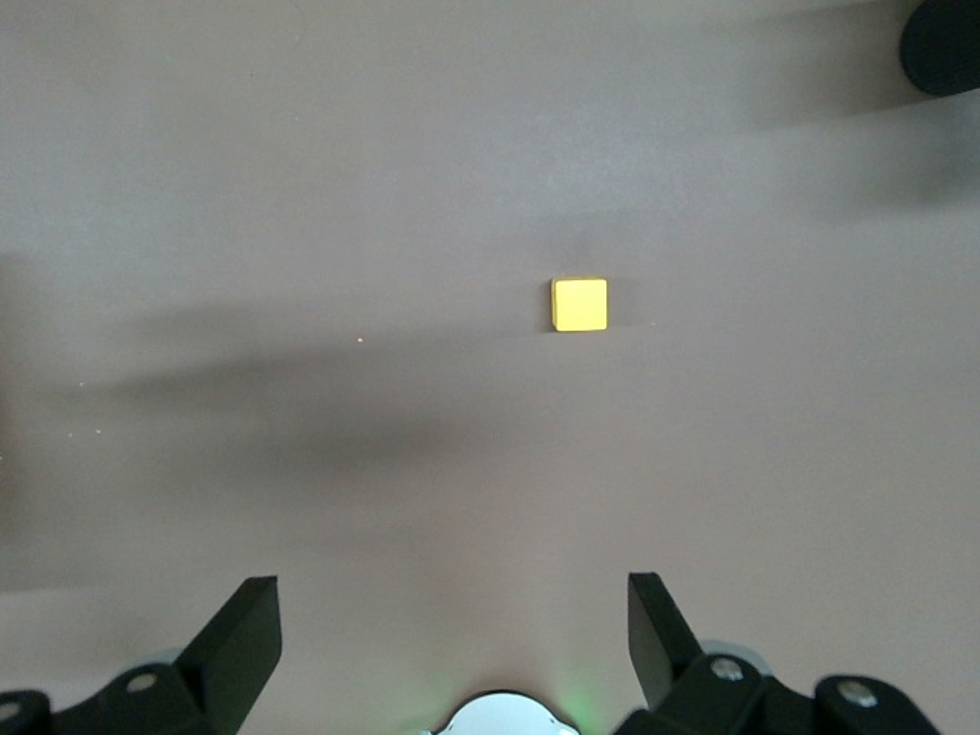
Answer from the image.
vertical aim offset for the block, gripper frame = Up 7.5 cm
the block L-R distance from jaws = Right 9.9 cm
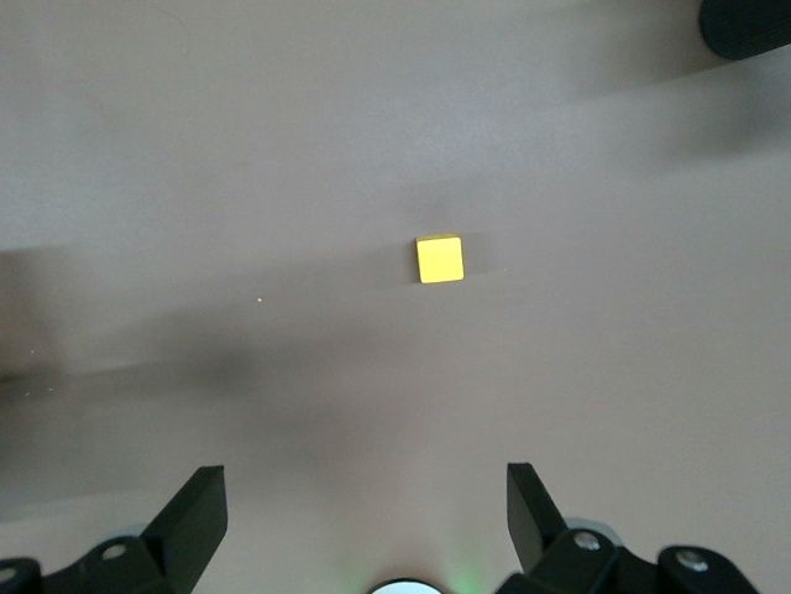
vertical aim offset for the block located at (439, 260), gripper frame = Up 5.8 cm
the block located at (439, 260) L-R distance from jaws = Right 6.2 cm
